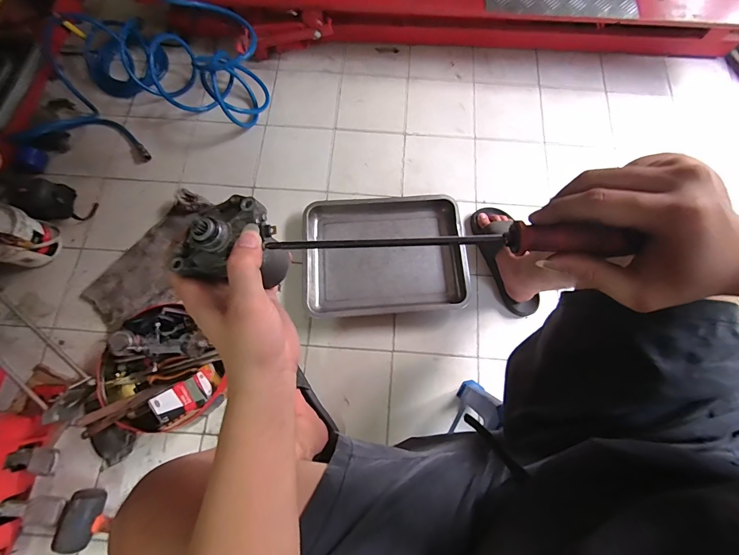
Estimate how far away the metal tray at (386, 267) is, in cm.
87.0
